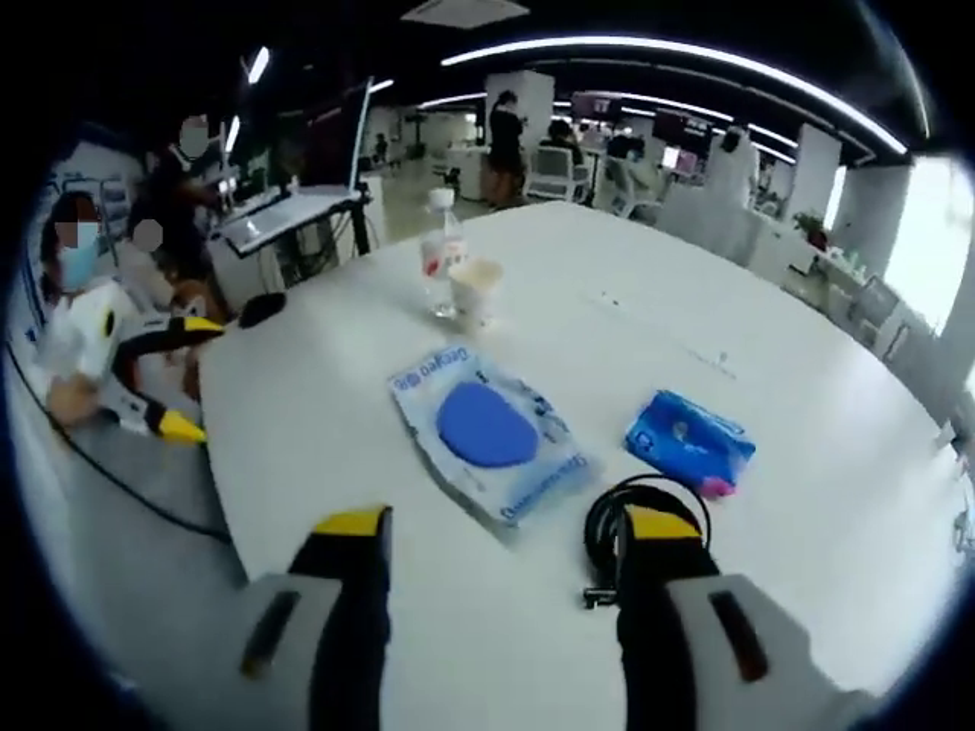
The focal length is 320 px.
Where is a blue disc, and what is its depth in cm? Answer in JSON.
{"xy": [482, 430], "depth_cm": 29.0}
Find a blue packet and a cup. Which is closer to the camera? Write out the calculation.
Blue packet: pixel (675, 434), depth ≈ 28.3 cm
Cup: pixel (476, 277), depth ≈ 38.1 cm
Depths: 28.3 < 38.1
Closer: blue packet
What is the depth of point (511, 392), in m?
0.333
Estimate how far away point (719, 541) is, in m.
0.206
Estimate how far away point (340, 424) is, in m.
0.304
